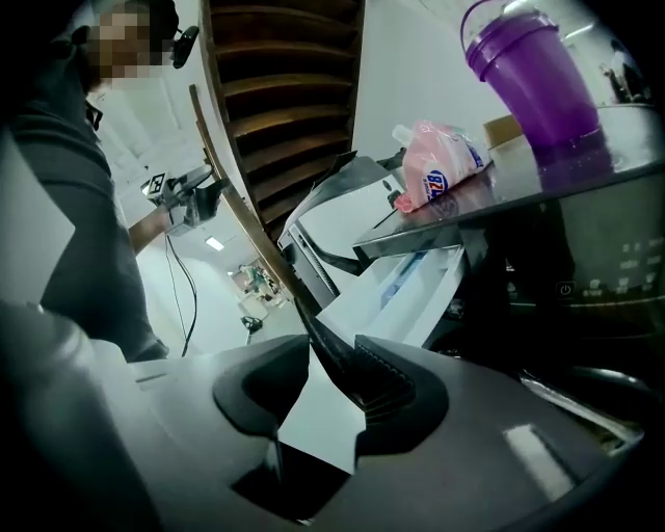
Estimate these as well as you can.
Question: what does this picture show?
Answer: it's a wide, tilted view from a gripper near an open white drawer on a dark appliance, with a person standing off to the left.

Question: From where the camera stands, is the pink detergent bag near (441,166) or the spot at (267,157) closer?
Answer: the pink detergent bag near (441,166)

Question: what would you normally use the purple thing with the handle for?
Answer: carrying or holding water and other stuff

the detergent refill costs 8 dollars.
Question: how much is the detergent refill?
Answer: the detergent refill costs 8 dollars.

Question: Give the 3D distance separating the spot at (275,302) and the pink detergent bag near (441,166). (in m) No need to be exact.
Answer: 4.8 metres

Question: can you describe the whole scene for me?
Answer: a gripper is in front of a dark machine with its white drawer pulled open, and a pink bag and a purple bucket sit on top. a person in dark clothes stands on the left holding a device with a cable. there's a brown slatted wooden structure and pale walls behind them.

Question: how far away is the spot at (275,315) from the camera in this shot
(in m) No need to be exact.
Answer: 3.8 metres

